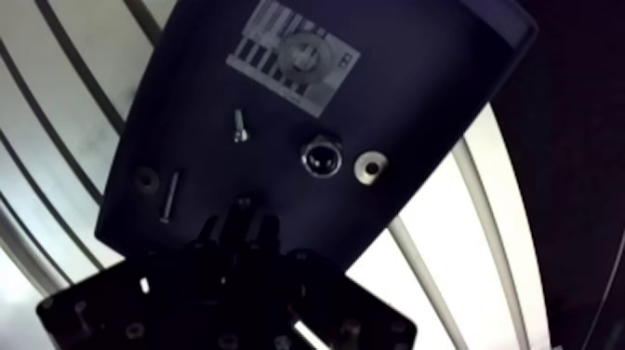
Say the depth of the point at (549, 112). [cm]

103.9

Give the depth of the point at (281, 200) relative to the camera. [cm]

18.4

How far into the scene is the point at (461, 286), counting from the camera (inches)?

8.3

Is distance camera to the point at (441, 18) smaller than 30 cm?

Yes

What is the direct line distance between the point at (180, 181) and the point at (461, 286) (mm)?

183

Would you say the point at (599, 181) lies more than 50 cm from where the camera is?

Yes

